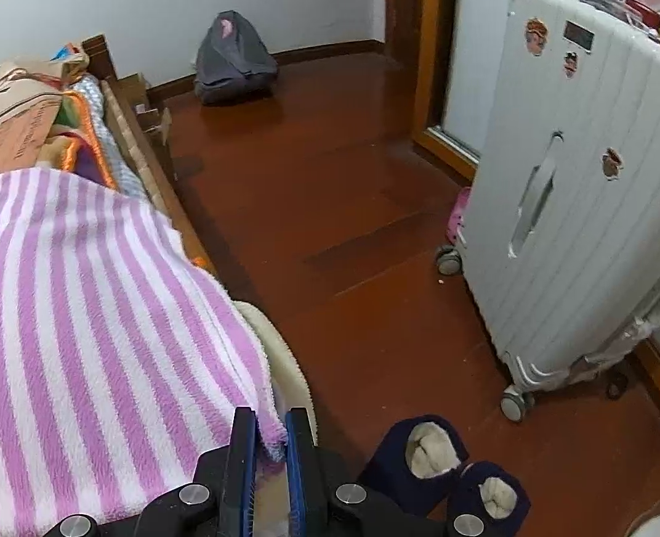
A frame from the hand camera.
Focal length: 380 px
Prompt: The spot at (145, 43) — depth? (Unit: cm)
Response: 128.9 cm.

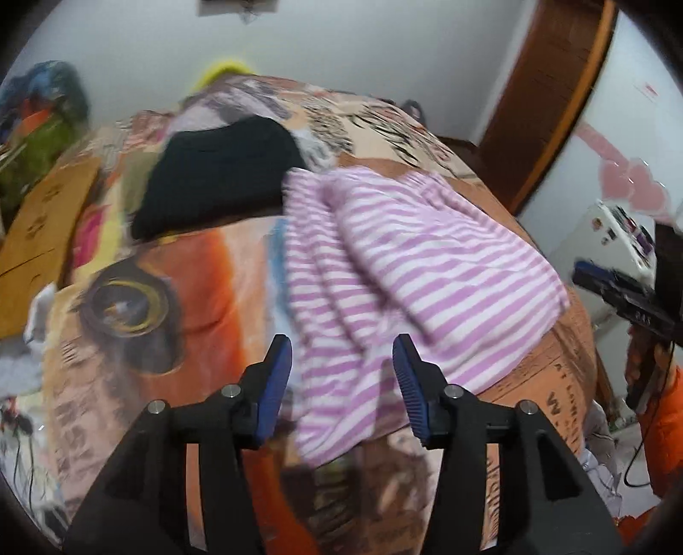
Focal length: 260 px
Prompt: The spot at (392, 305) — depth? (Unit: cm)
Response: 16.9 cm.

